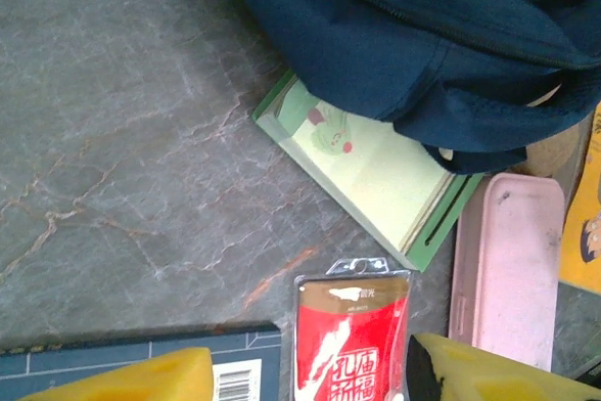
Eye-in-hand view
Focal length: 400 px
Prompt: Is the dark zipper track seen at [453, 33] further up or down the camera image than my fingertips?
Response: Up

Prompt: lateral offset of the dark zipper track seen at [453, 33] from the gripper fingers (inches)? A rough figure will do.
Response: Right by 2 inches

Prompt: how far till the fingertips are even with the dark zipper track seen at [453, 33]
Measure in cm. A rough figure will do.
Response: 10 centimeters

